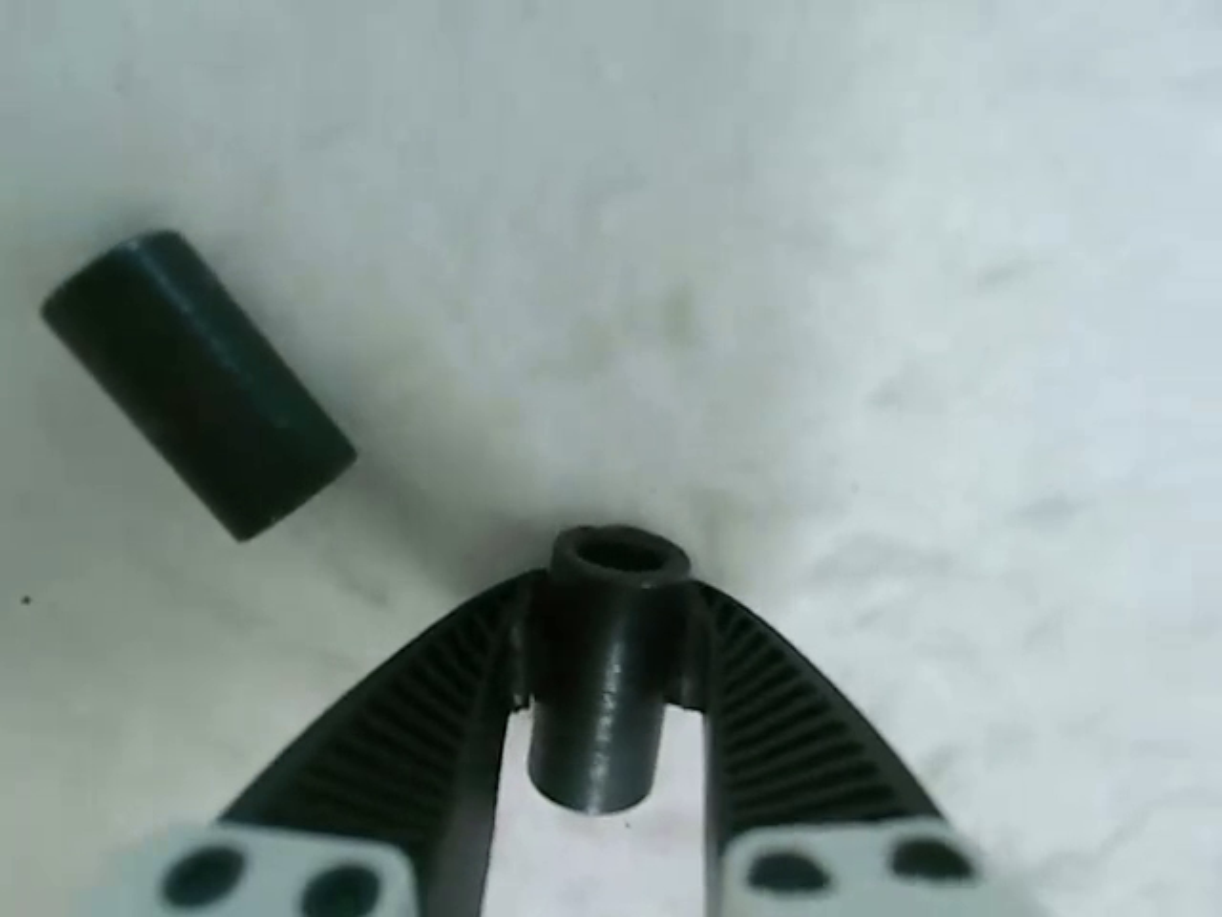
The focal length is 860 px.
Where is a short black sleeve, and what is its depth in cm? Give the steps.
Location: (611, 671)
Edge pixels: (613, 526), (613, 812)
Size in the image = 812 - 526 = 286 px
Physical size ≈ 4.2 cm
Distance from the camera = focal length × physical size / size in the image = 860 × 4.2 / 286 = 12.6 cm
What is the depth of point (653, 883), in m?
0.157
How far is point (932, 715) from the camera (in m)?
0.145
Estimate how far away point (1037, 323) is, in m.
0.124
